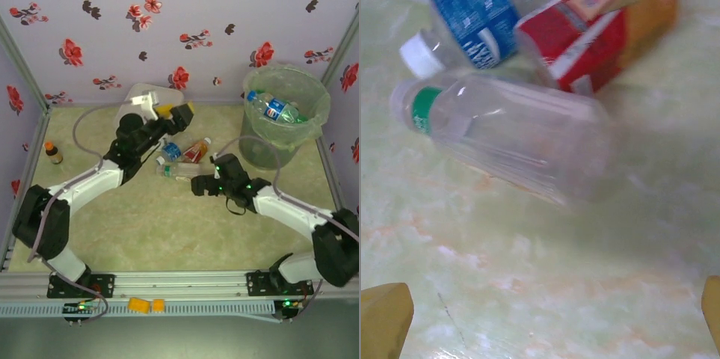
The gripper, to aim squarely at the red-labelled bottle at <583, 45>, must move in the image up.
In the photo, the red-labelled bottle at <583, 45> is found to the right of the gripper.
